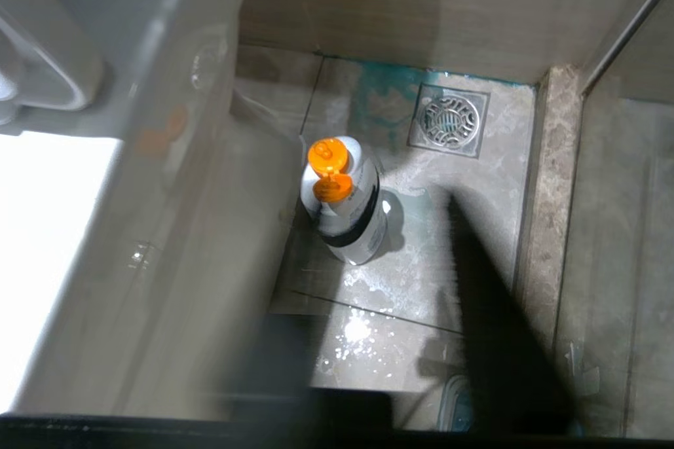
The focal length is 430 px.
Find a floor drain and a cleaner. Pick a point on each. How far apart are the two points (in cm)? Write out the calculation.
Floor drain: at (446, 127), depth ≈ 60.2 cm
Cleaner: at (341, 186), depth ≈ 32.3 cm
Difference across the image ≈ 17.8 cm
Depth difference = 60.2 − 32.3 = 27.9 cm
Straight-line distance = √(difference across the image² + depth difference²) = √(17.8² + 27.9²) = 33.1 cm
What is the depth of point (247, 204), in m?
0.450
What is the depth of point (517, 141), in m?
0.583
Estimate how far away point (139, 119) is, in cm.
18.8
